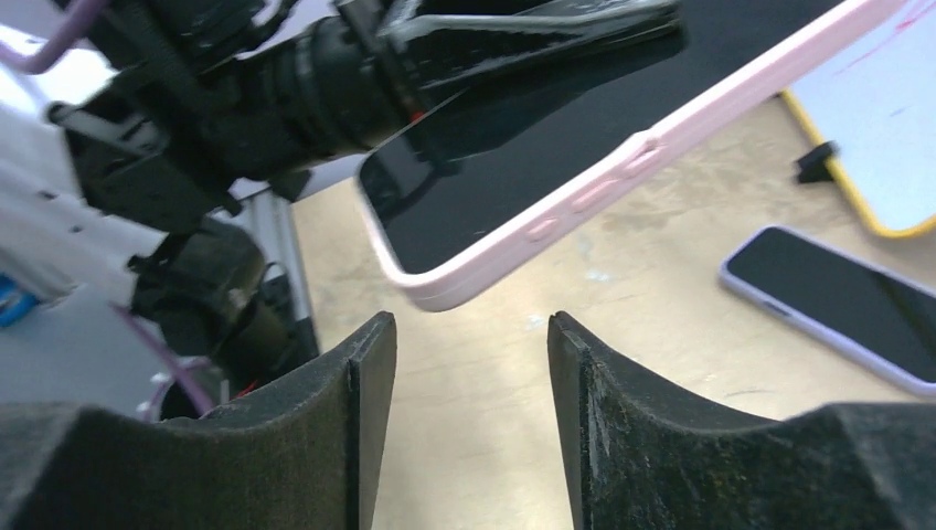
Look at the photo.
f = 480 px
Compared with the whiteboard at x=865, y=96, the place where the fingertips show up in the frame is lower.
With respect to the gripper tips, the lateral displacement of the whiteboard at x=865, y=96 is 32cm right.
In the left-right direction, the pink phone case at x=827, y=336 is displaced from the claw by 24cm right.
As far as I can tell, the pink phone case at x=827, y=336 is 32cm from the camera.
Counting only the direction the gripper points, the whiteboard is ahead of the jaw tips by 28cm.
